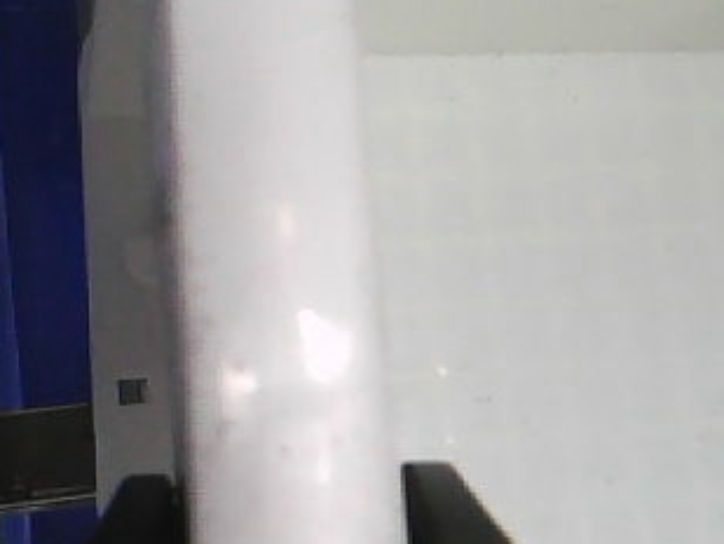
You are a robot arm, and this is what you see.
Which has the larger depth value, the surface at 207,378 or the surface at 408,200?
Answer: the surface at 408,200
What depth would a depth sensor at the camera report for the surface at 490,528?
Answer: 3.9 inches
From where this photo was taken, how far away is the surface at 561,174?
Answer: 12.8 inches
